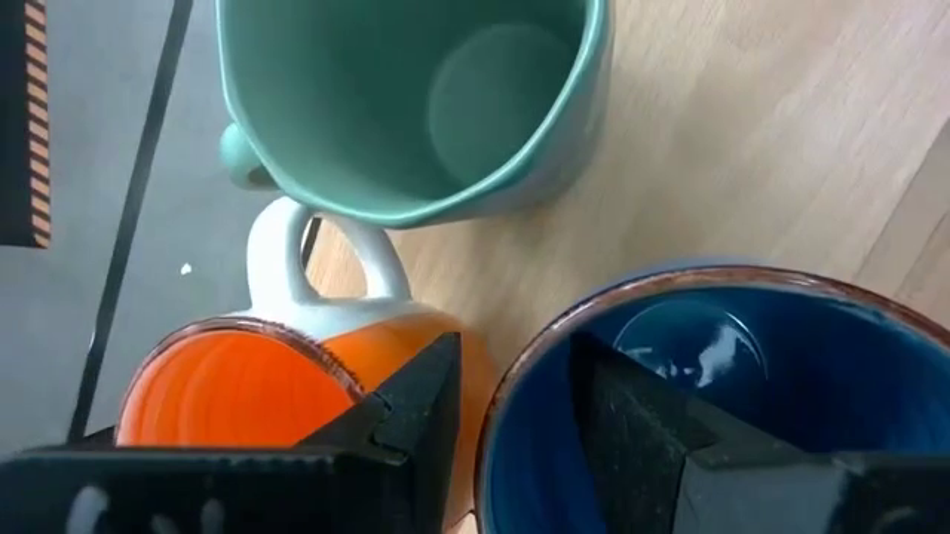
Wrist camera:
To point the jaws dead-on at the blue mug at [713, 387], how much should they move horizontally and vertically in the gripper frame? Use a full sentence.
Lining the jaws up with the blue mug at [713, 387] requires a translation of 0.068 metres to the right and 0.035 metres down.
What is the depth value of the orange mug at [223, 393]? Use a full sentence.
The camera sees the orange mug at [223, 393] at a depth of 0.137 metres.
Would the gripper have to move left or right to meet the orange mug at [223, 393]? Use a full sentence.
Relative to the gripper, the orange mug at [223, 393] is on the left.
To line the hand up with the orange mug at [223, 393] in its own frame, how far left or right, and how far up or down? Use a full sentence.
The in-plane displacement from the gripper axis to the orange mug at [223, 393] amounts to 0.083 metres to the left and 0.024 metres down.
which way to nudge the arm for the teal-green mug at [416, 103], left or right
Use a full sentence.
Horizontally, the teal-green mug at [416, 103] is offset from the gripper to the left.
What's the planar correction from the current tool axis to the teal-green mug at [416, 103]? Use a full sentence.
The sideways and vertical offset from the gripper's axis to the teal-green mug at [416, 103] is 0.034 metres to the left and 0.053 metres up.
